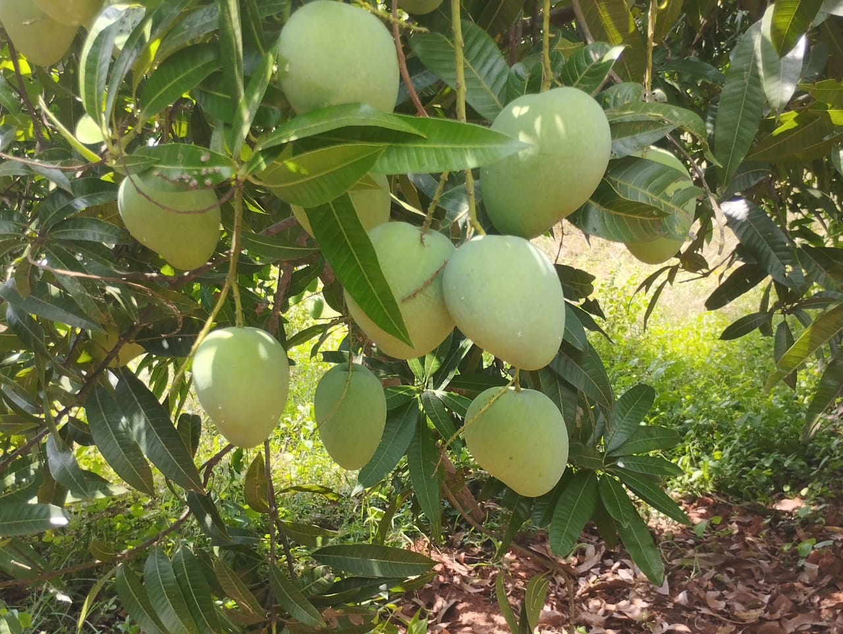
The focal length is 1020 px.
Prompt: Any idea how wide the small green mango at (242, 383) is, in cm? Roughly is fine. Digits only.
Response: 7

Prompt: Does the unripe mango at (547, 161) measure less than 19 centimetres from side to side?
Response: Yes

Prompt: How wide is the elongated leaf at (739, 106), for grasping purposes, in cm? Roughly is fine. Digits only.
Response: 4

